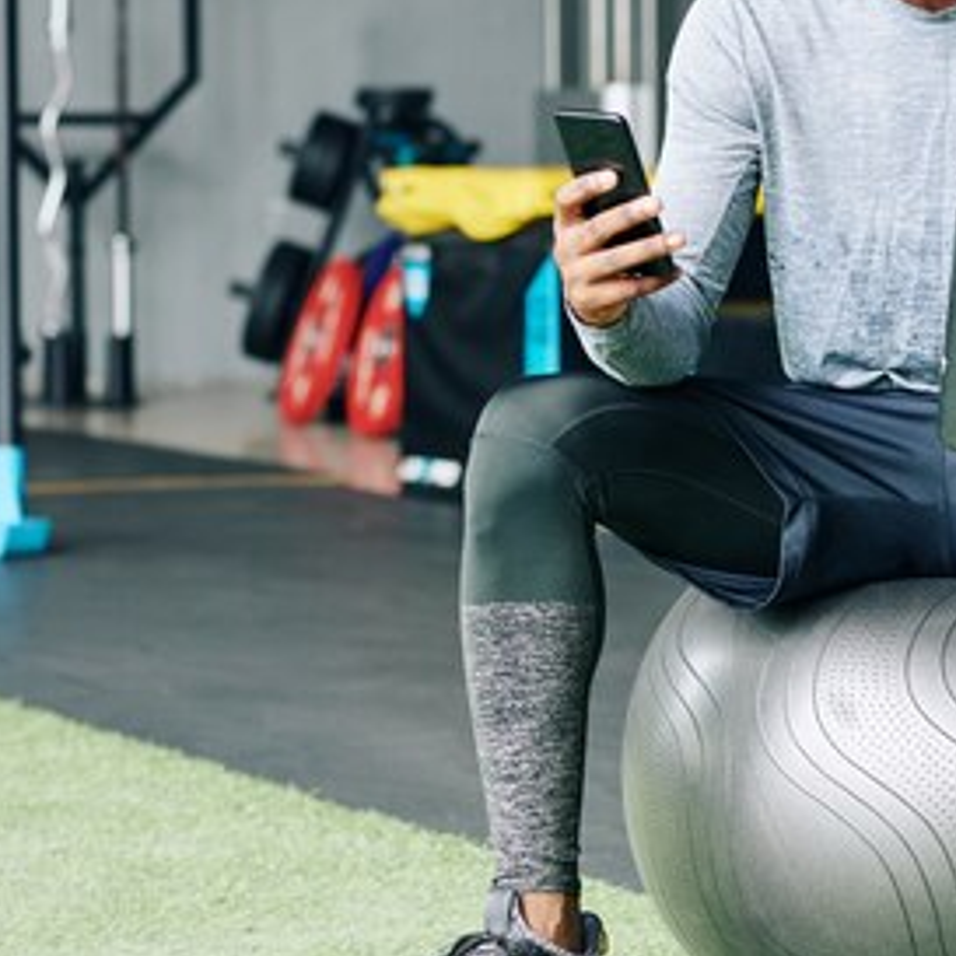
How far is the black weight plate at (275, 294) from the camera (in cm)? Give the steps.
Edge pixels: (296, 241), (250, 358)
True size ≈ 32.0 cm
Apparent size = √((296 - 250)² + (358 - 241)²) = 126 px
Focal length ≈ 3410 px
Depth = focal length · true size / apparent size = 3410 · 32.0 / 126 = 866.0 cm
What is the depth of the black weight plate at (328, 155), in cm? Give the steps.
Edge pixels: (323, 110), (324, 212)
True size ≈ 26.0 cm
Apparent size = √((324 - 323)² + (212 - 110)²) = 102 px
Depth = focal length · true size / apparent size = 3410 · 26.0 / 102 = 869.2 cm
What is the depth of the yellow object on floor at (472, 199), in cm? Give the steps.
Edge pixels: (374, 203), (554, 203)
True size ≈ 35.7 cm
Apparent size = 554 - 374 = 180 px
Depth = focal length · true size / apparent size = 3410 · 35.7 / 180 = 676.3 cm
